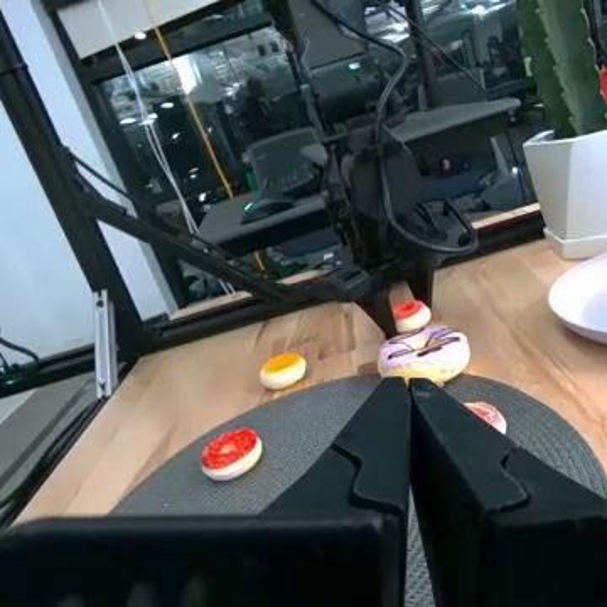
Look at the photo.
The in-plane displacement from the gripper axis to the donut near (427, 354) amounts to 5 centimeters to the right and 15 centimeters down.
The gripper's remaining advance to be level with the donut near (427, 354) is 33 centimeters.
